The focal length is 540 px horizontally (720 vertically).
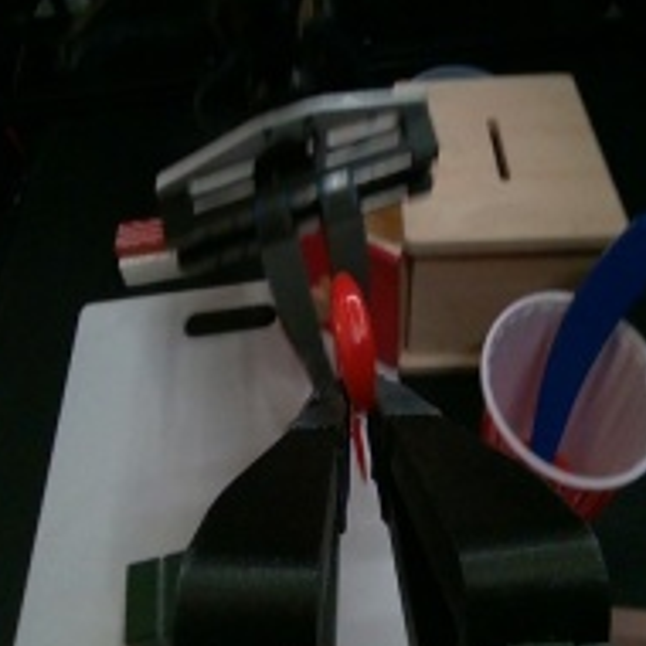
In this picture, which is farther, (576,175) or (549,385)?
(576,175)

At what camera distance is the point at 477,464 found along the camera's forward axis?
0.092 metres

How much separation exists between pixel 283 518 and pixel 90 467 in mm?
354

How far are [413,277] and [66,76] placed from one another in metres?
0.525

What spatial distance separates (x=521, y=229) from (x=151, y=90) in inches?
18.69

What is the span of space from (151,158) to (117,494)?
31.3 cm

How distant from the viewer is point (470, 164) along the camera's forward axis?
0.373 metres

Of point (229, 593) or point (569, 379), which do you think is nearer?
point (229, 593)

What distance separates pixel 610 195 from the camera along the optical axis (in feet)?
1.151

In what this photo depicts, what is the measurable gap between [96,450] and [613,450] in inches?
13.74

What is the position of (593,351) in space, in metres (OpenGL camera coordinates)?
(0.153, -0.012, -0.298)

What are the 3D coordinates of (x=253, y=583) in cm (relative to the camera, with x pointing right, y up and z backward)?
(-0.9, -2.6, -7.1)

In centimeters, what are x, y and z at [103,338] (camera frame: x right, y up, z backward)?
(-18.5, -1.0, -45.3)

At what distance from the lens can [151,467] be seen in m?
0.386

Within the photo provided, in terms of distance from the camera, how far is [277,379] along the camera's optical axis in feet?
1.378

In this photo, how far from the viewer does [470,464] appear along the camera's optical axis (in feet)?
0.303

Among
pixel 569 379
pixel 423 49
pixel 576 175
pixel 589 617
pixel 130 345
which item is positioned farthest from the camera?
pixel 423 49

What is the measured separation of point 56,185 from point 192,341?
25.0cm

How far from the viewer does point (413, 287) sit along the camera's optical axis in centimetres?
36.2

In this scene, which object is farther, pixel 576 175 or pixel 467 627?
pixel 576 175

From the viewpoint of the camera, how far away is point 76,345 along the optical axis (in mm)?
452

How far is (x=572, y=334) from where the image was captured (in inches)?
11.70

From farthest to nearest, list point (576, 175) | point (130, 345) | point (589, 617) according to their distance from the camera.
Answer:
point (130, 345) > point (576, 175) > point (589, 617)
